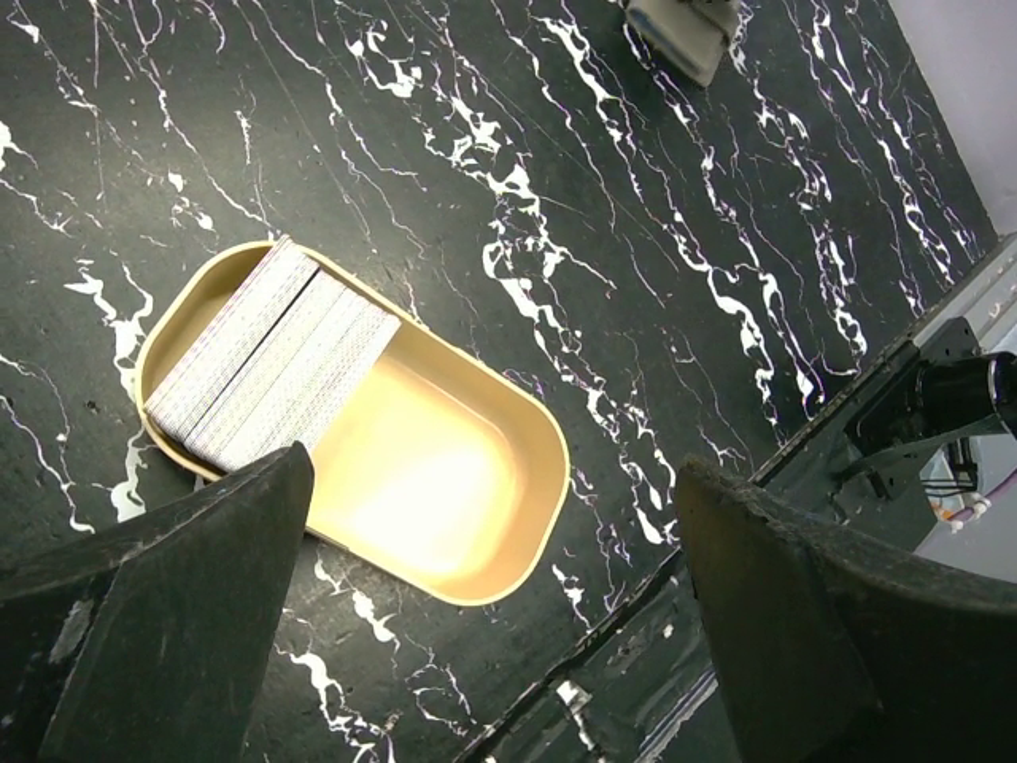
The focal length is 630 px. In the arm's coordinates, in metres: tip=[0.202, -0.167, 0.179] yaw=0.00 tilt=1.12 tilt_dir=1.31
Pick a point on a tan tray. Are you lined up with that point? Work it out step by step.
Tan tray: at (442, 464)
Where the gripper would land if it went straight down: (334, 483)
Gap right in the picture: about 0.054 m
Gap up in the picture: about 0.011 m
Picture right, in the arm's axes = (cos(yaw), sin(yaw)) = (cos(0.00), sin(0.00)) = (1.000, 0.000)
Picture up, in the arm's axes = (-sin(yaw), cos(yaw)) = (0.000, 1.000)
Move = gap right * picture right + gap up * picture up = 0.054 * (1.000, 0.000) + 0.011 * (0.000, 1.000) = (0.054, 0.011) m
Target = tip + move = (0.202, -0.167) + (0.054, 0.011) = (0.256, -0.156) m
Distance to move = sqrt(0.054^2 + 0.011^2) = 0.055 m
Lined up (within 0.02 m)? 0.055 >= 0.02, so no
